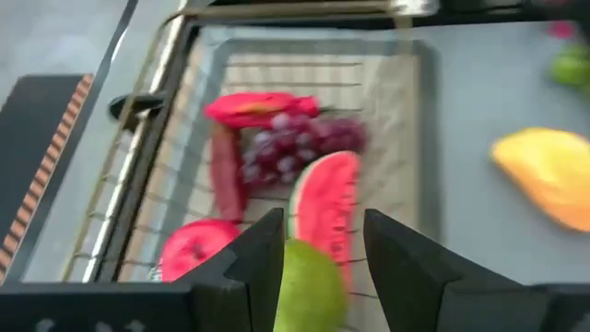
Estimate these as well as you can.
checking depth order, pixel (292, 269) or the watermelon slice located at (328, 199) nearer the camera? pixel (292, 269)
So how far away from us is pixel (319, 206) in this picture in millimeters? Digits only. 248
Is the distance from the camera to pixel (258, 15) greater than the distance to pixel (395, 200)? Yes or no? yes
